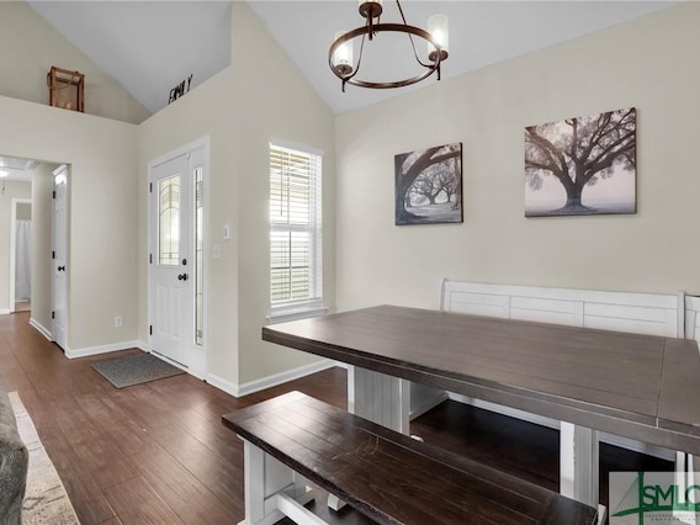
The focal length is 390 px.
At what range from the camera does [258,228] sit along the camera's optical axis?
10.8ft

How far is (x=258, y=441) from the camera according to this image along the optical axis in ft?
5.04

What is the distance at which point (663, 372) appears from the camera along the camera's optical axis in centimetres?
128

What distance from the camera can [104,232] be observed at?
14.4 ft

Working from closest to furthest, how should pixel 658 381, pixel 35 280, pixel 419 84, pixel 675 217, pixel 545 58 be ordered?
pixel 658 381 < pixel 675 217 < pixel 545 58 < pixel 419 84 < pixel 35 280

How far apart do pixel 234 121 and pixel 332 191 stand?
47.5 inches

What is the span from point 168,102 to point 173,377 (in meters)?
3.30

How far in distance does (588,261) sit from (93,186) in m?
4.83

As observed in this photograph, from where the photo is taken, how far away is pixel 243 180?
123 inches

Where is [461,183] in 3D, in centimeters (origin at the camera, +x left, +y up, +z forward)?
(-88, 63, 309)

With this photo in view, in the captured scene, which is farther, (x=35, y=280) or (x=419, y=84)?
(x=35, y=280)

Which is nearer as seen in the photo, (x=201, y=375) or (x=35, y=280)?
(x=201, y=375)

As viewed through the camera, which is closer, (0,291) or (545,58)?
(545,58)

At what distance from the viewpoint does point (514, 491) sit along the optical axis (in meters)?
1.20

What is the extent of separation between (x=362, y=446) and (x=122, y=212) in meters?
4.31

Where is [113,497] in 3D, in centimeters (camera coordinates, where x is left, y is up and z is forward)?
(115, -114, 187)

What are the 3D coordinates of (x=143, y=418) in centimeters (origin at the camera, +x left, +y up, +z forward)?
(146, -110, 272)

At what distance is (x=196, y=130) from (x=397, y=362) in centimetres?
312

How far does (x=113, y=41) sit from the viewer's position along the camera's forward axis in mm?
4291

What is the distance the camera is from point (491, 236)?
117 inches

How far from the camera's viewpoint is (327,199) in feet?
12.9

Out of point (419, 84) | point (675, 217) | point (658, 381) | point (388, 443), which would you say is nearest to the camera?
point (658, 381)

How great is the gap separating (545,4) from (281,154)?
2.23m
